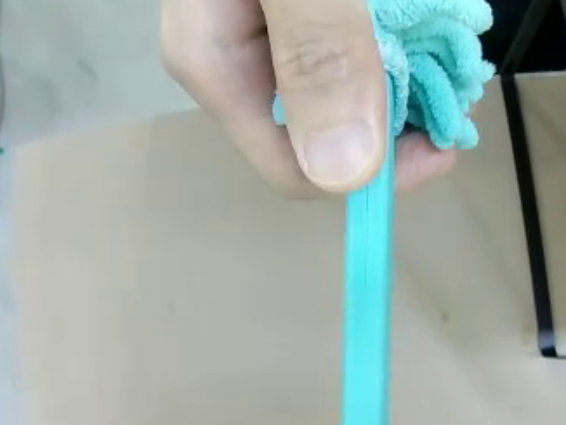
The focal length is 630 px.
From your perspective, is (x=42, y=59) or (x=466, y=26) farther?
(x=42, y=59)

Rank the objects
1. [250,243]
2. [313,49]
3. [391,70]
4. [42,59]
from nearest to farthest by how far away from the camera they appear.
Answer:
1. [313,49]
2. [391,70]
3. [250,243]
4. [42,59]

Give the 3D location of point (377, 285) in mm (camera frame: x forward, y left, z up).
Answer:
(128, -19, -15)

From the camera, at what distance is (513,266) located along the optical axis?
0.41m

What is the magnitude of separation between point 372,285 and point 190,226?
33.4 cm

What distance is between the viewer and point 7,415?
1.37 meters

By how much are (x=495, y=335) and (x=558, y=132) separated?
6.14 inches

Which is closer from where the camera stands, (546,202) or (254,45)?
(254,45)

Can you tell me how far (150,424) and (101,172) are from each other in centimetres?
19.1

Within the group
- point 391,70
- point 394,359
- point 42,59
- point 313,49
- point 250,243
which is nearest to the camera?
point 313,49

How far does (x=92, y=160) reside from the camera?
1.559 feet

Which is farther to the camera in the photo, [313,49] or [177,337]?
[177,337]

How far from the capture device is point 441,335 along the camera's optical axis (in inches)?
16.09

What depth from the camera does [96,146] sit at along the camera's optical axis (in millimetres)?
477

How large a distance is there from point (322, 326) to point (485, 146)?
0.17m

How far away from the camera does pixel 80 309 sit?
0.45 m

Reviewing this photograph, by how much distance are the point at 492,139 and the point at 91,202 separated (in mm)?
299

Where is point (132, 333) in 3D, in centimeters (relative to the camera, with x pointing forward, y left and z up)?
(44.1, 10.9, -8.5)

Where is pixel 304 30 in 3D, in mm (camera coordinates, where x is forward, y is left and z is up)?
(120, -4, 36)

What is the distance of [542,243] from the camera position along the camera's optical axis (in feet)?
1.35

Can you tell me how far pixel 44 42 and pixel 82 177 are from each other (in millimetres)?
1310

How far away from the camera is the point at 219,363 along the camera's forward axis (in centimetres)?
42.7

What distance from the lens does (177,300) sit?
44.1 centimetres
